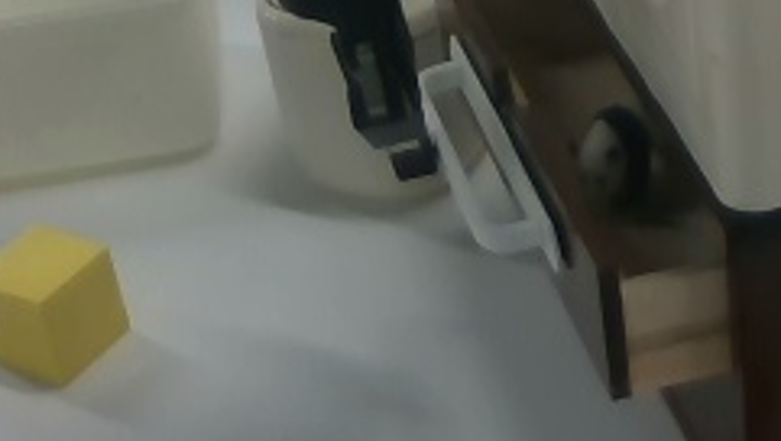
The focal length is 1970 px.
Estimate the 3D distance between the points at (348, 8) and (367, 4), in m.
0.009
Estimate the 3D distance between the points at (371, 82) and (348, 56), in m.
0.016
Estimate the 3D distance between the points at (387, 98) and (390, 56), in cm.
2.2
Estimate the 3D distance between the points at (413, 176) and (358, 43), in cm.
11.0
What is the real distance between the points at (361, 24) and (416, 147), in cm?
10.2
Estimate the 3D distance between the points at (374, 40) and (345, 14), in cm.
2.0
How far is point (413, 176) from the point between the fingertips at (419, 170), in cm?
1.4
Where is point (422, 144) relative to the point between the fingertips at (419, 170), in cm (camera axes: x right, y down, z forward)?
0.2, -1.4, -1.9
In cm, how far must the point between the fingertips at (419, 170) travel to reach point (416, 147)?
3.0
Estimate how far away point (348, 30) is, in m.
0.923
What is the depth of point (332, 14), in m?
0.918
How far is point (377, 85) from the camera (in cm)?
92.9
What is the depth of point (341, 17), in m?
0.918
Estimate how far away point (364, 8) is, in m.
0.916
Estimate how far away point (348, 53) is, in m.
0.928
